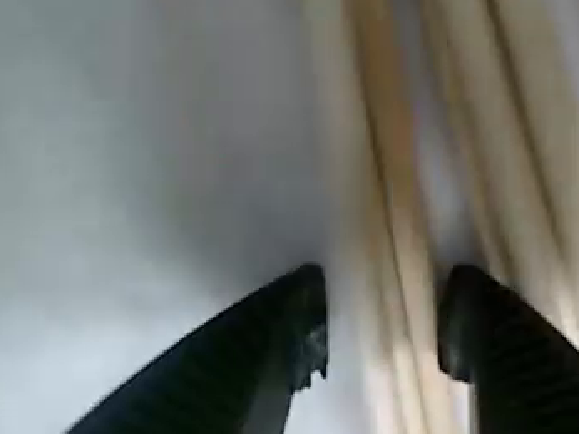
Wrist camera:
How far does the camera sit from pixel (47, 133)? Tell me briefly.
Depth: 12.6 cm.
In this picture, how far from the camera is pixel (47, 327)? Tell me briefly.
It's roughly 13.7 cm from the lens.
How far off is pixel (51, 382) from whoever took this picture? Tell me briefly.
Pixel (51, 382) sits about 14.0 cm away.
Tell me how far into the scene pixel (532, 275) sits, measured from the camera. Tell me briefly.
13.3 cm.
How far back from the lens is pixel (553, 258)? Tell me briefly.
Roughly 13.3 cm from the viewpoint.
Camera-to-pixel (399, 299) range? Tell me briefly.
13.2 cm, roughly.
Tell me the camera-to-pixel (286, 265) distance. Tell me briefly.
Somewhere near 13.5 cm.
